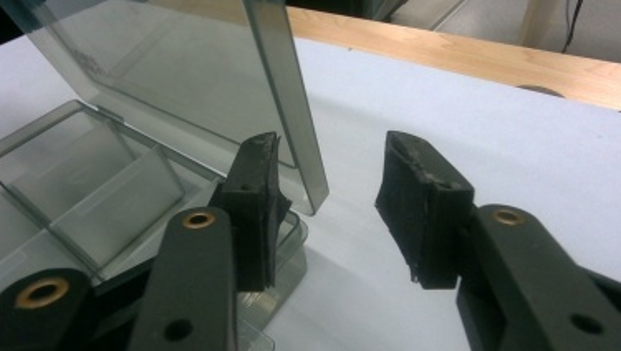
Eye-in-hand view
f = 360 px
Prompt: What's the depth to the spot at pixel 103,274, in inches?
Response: 7.3

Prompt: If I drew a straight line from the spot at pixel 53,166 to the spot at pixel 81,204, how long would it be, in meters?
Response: 0.049

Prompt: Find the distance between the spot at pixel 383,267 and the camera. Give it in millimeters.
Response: 172

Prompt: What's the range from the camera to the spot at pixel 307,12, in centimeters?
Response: 44.4

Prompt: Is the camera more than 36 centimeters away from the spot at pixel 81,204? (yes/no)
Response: No

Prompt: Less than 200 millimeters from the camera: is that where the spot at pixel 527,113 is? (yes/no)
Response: No

